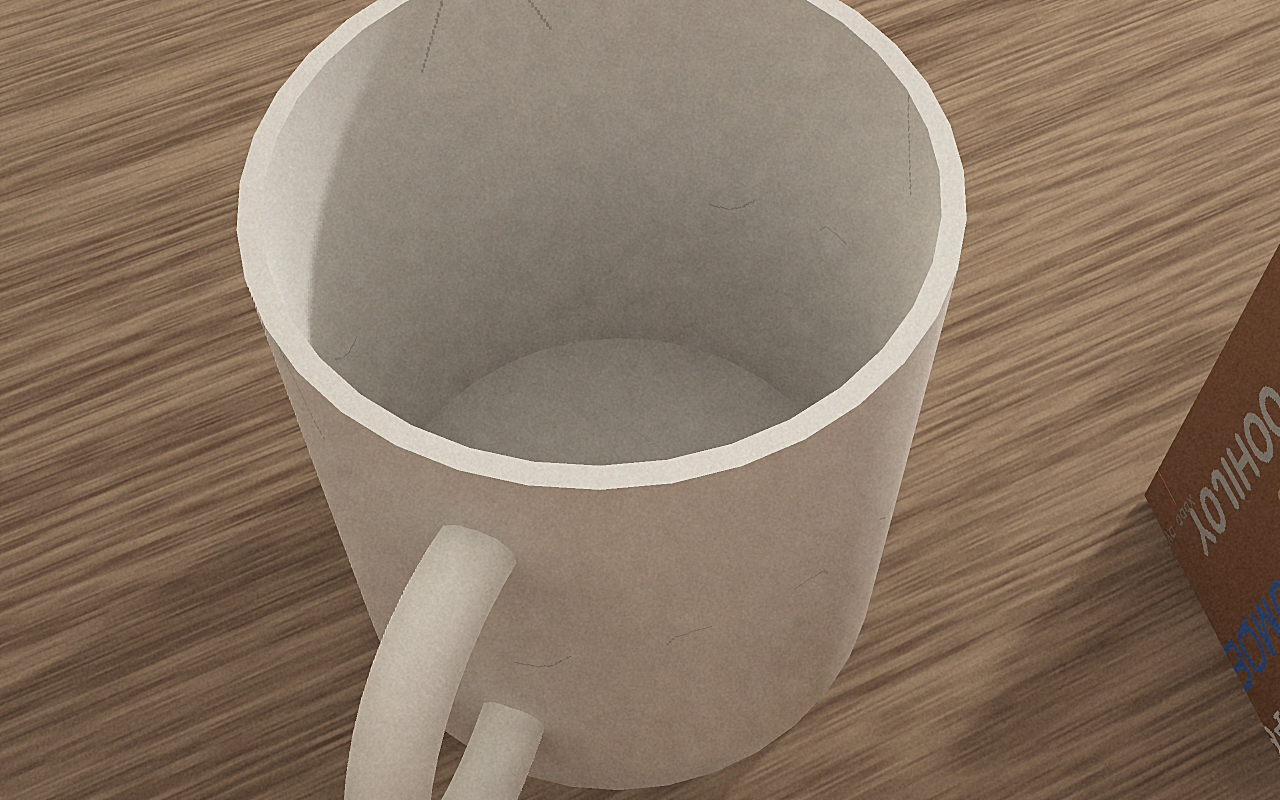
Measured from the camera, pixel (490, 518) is 16.9 cm away.
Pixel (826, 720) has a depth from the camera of 24.6 cm.
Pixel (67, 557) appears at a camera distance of 26.4 cm.
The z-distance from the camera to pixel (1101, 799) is 23.8 cm.
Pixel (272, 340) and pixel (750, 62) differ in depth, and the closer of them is pixel (272, 340).
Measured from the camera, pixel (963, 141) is 31.7 cm away.
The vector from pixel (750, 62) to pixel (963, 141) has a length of 11.2 cm.
